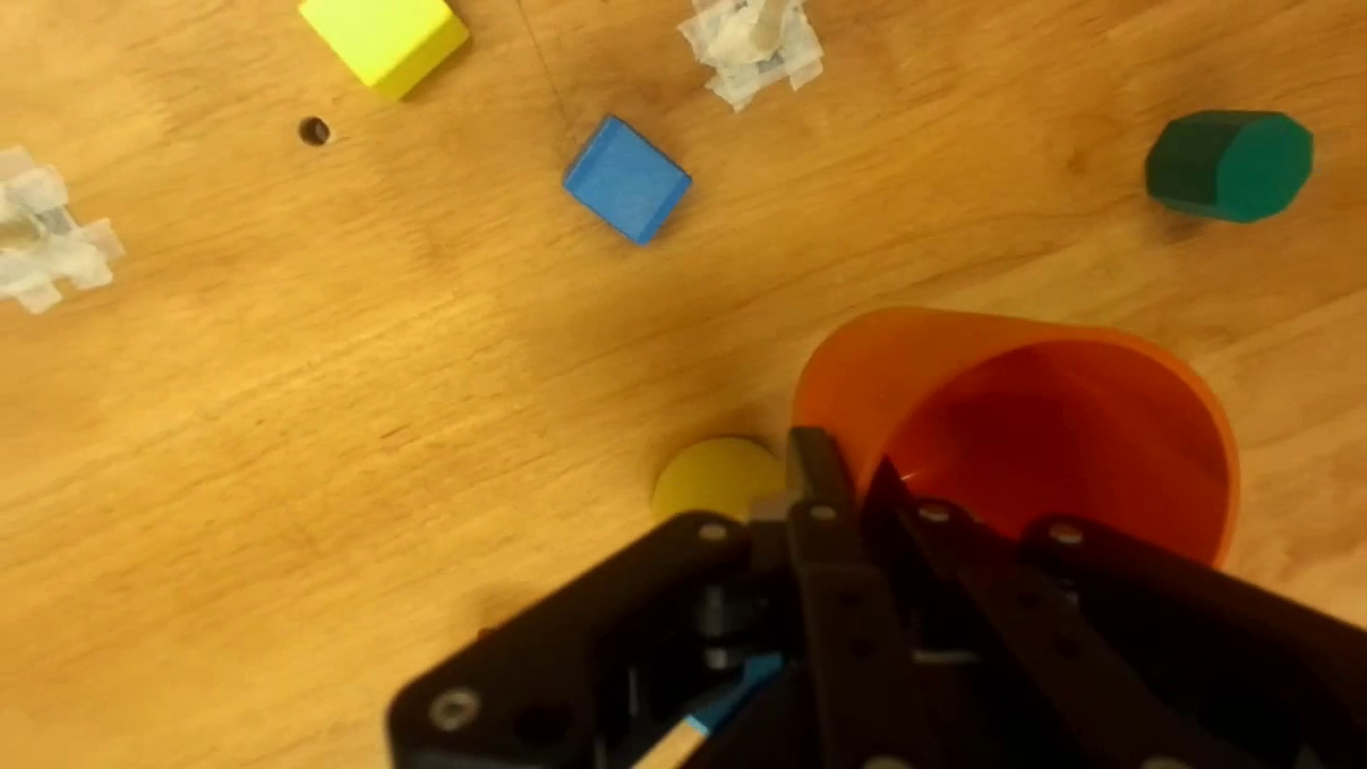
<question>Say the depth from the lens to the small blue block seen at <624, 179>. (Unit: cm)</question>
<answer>25.5</answer>
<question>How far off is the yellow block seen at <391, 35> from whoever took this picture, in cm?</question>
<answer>23.0</answer>
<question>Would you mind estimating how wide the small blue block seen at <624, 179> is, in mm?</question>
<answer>34</answer>
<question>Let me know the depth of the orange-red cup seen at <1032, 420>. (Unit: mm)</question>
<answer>220</answer>
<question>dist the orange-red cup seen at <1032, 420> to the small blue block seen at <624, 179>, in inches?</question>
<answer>5.7</answer>
